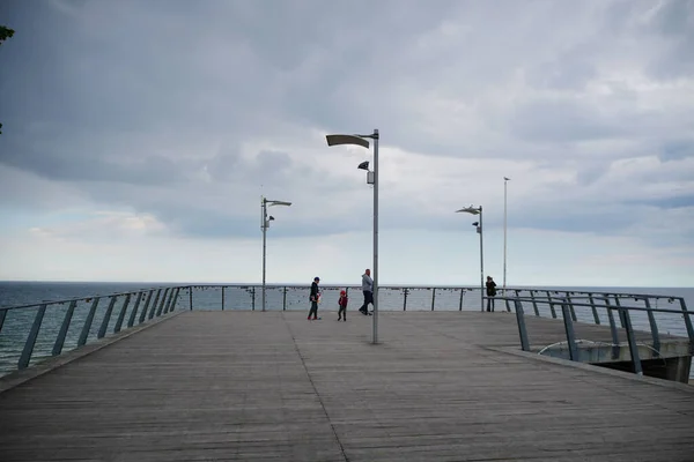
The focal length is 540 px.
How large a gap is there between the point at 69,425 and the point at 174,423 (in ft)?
3.11

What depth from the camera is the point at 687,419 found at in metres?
5.34

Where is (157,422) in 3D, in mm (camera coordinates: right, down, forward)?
(-1822, 1844, 5246)

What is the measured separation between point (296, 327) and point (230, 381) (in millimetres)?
8761

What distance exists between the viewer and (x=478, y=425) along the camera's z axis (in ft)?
16.9

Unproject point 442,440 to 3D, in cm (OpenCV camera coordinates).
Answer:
(82, 180, 468)

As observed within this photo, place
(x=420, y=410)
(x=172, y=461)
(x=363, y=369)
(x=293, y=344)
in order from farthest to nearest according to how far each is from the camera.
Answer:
(x=293, y=344)
(x=363, y=369)
(x=420, y=410)
(x=172, y=461)

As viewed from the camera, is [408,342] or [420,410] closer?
[420,410]

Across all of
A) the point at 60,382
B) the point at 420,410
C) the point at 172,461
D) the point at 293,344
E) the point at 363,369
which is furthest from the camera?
the point at 293,344

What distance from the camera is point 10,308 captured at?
797 cm

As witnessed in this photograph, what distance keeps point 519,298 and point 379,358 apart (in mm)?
3245

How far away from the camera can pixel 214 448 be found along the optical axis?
445 centimetres

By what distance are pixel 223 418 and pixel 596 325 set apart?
15.8 metres

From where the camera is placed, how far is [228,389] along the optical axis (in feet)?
22.3

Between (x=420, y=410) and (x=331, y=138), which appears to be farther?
(x=331, y=138)

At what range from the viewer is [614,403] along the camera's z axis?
19.8ft

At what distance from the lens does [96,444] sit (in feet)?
14.9

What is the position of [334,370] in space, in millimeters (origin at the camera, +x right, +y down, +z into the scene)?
(-185, 2122, 8289)

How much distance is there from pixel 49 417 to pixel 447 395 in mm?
4263

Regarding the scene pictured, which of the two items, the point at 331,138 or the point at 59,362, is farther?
the point at 331,138

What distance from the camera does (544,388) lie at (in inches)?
271

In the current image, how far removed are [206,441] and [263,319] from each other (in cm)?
1507

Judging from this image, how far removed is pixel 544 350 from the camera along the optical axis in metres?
11.1
